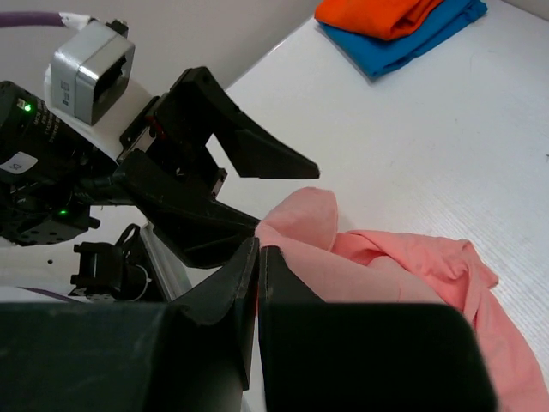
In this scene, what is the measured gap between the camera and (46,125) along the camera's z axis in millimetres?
206

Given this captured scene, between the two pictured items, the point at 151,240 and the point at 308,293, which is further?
the point at 151,240

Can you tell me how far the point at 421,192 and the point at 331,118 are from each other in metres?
0.209

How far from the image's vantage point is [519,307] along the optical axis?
15.47 inches

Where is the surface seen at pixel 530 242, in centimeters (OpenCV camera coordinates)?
(31.8, 3.9, 41.3)

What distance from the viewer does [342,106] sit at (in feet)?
1.961

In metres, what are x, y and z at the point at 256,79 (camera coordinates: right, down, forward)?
(-0.040, -0.279, 0.710)

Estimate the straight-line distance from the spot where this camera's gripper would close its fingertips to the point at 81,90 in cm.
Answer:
12.7

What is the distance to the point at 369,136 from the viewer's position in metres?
0.554

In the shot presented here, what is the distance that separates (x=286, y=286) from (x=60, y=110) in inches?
6.92

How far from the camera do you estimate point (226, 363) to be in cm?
6.7

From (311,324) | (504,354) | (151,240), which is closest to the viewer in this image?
(311,324)

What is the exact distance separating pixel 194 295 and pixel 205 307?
0.011 meters

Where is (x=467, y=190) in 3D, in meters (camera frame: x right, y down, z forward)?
(0.268, -0.028, 0.464)

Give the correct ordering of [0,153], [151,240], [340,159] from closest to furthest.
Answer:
[0,153]
[340,159]
[151,240]

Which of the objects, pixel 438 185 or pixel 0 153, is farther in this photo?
pixel 438 185

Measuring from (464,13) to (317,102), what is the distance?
28.3cm

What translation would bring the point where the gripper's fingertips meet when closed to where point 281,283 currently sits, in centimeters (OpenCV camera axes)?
(0.8, 0.4, -5.6)

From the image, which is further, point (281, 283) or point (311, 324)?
point (281, 283)

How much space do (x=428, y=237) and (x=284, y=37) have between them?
552 millimetres

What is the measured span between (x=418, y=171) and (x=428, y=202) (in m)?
0.052

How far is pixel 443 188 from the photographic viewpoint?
47.8 cm

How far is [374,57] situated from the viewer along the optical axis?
1.947 ft

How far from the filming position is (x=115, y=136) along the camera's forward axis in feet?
0.673

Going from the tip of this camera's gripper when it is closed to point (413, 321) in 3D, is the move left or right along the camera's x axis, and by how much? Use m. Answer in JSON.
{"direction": "right", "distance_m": 0.020}

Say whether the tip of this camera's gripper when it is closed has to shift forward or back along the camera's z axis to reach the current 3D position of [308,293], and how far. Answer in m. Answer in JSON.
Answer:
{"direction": "back", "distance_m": 0.063}

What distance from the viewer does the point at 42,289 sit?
17.76 inches
